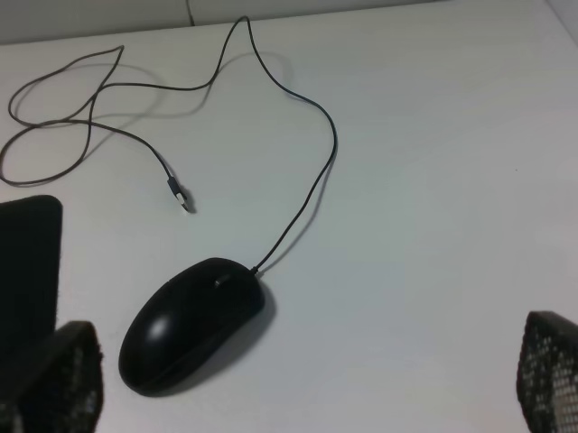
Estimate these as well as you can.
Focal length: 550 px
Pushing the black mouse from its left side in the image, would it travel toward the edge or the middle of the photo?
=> the middle
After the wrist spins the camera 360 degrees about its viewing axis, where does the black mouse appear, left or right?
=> left
